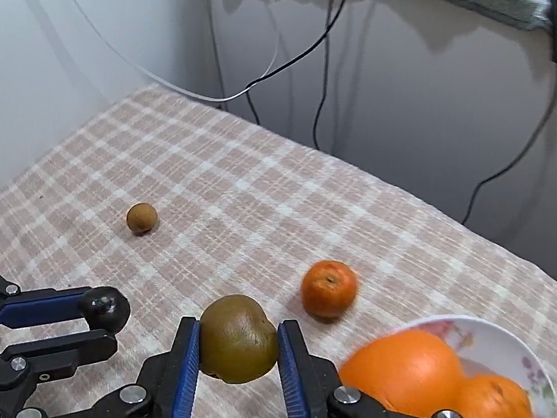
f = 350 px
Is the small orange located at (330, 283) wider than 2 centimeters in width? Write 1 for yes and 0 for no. 1
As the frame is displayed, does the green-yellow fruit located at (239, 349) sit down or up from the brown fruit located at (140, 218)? Down.
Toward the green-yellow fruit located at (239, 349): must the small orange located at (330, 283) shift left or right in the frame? Left.
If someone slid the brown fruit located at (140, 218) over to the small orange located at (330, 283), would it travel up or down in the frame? Down.
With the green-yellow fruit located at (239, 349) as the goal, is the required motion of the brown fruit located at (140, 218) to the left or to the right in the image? Right.
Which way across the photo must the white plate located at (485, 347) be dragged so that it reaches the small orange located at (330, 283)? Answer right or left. Left.
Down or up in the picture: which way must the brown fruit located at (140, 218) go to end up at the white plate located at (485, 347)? Down.
